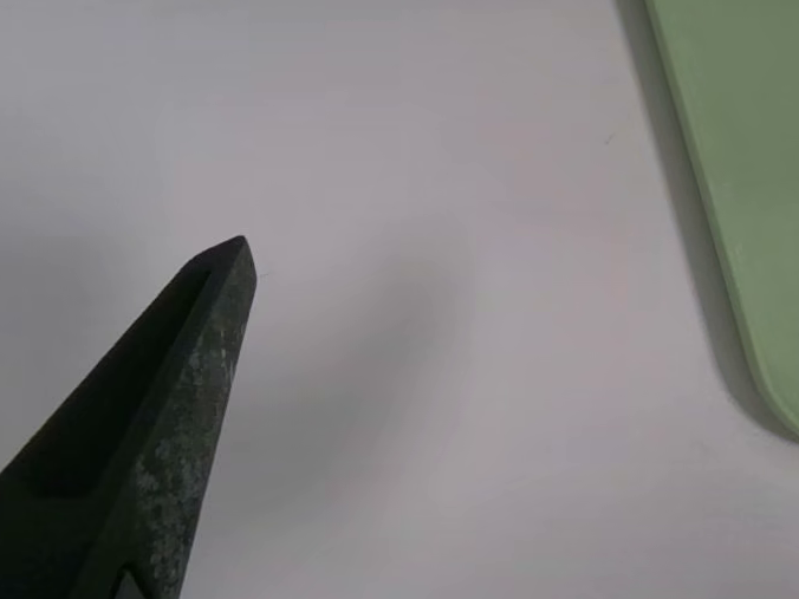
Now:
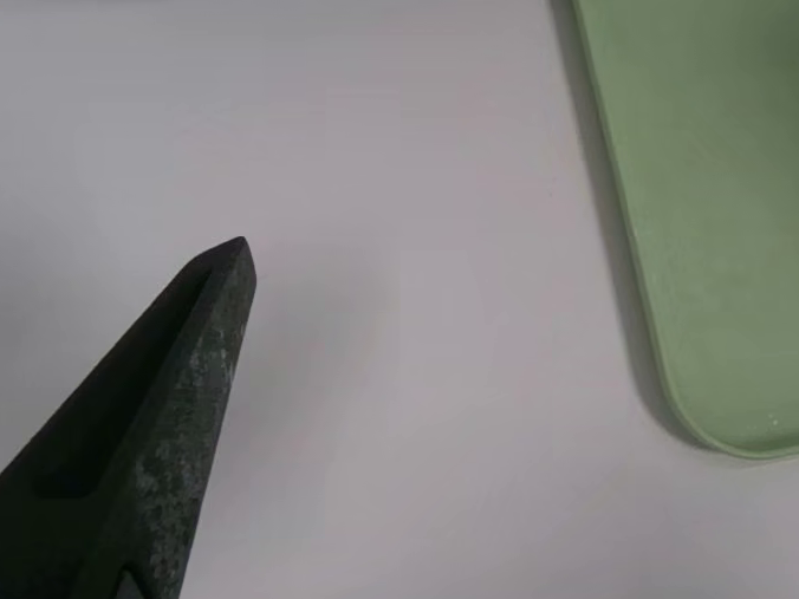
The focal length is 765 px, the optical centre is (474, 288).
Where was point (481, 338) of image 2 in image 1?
[534, 325]
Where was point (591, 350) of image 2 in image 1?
[664, 333]
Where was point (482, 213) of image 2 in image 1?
[528, 178]
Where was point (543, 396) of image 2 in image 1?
[609, 390]
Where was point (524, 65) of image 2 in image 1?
[568, 2]
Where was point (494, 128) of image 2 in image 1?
[537, 78]
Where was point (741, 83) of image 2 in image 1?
out of view
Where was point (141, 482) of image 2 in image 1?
on the gripper
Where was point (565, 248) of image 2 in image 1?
[627, 215]
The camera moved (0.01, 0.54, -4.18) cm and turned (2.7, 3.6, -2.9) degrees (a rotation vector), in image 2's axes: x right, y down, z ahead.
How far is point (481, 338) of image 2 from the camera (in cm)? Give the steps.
In image 1: (534, 325)
Lens distortion: small
With the camera's turn undone = (534, 325) rotated by (-2.7, -3.6, 2.9) degrees = (483, 363)
Parallax in y = 363 - 338 = 25 px
Pixels from centre = 363 - 288 = 75 px
Depth = (focal length · move down - pixels from centre · move ahead) / parallax = (765 · 0.54 - 75 · (-4.18)) / 25 = (413.1 - (-313.5)) / 25 = 726.6 / 25 = 29.1 cm
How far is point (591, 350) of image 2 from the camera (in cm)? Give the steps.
In image 1: (664, 333)
Lens distortion: small
With the camera's turn undone = (664, 333) rotated by (-2.7, -3.6, 2.9) degrees = (611, 377)
Parallax in y = 377 - 350 = 27 px
Pixels from centre = 377 - 288 = 89 px
Depth = (focal length · move down - pixels from centre · move ahead) / parallax = (765 · 0.54 - 89 · (-4.18)) / 27 = (413.1 - (-372.02)) / 27 = 785.12 / 27 = 29.1 cm
